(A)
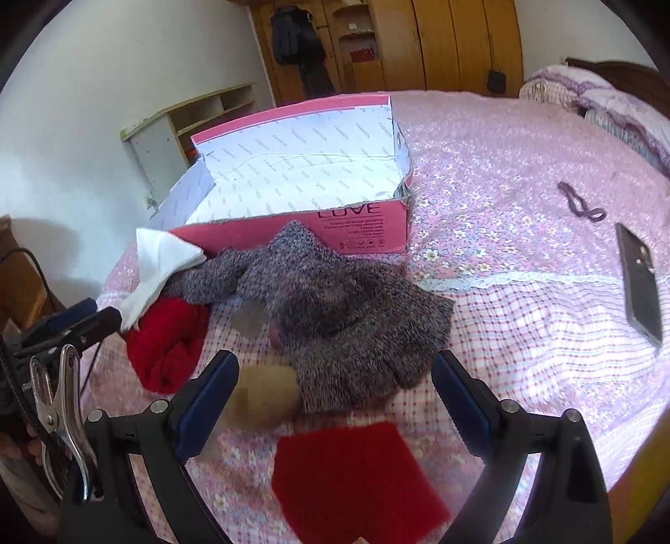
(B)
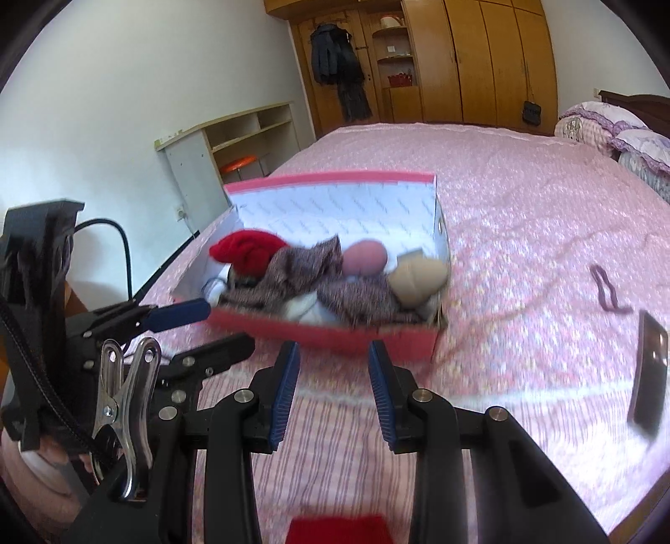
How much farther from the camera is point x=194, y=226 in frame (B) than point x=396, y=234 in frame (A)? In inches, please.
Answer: 51.0 inches
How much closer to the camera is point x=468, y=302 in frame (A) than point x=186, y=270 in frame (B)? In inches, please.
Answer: 4.6 inches
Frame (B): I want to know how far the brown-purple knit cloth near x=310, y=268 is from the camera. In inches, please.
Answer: 9.5 inches
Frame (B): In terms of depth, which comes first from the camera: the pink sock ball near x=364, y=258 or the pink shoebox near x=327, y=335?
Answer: The pink shoebox
